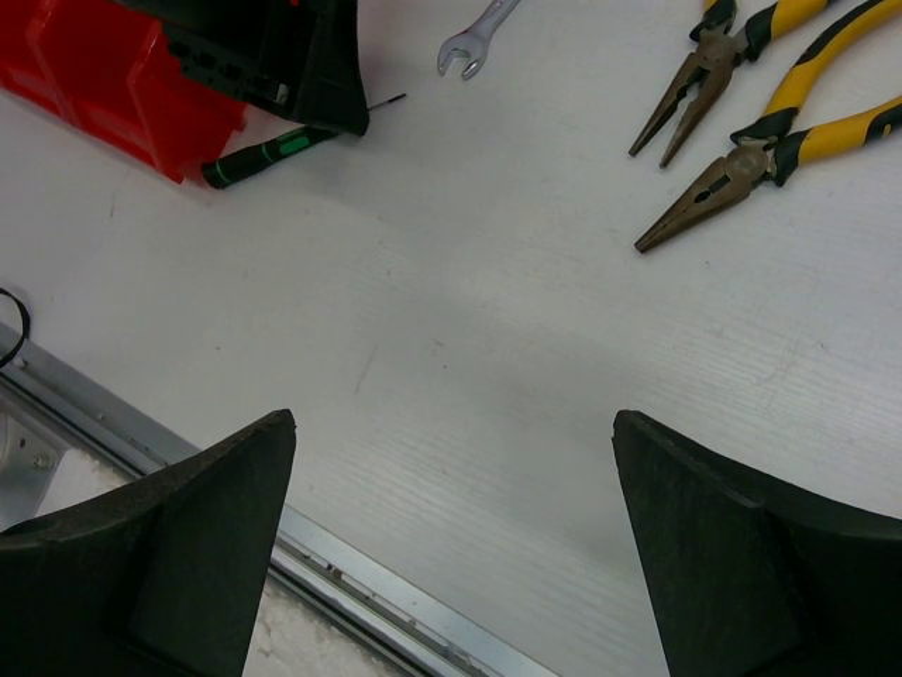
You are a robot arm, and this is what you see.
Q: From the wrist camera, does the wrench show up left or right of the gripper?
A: right
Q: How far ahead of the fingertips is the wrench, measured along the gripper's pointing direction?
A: approx. 10.6 in
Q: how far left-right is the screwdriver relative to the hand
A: 5.5 in to the left
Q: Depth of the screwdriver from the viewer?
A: approx. 14.4 in
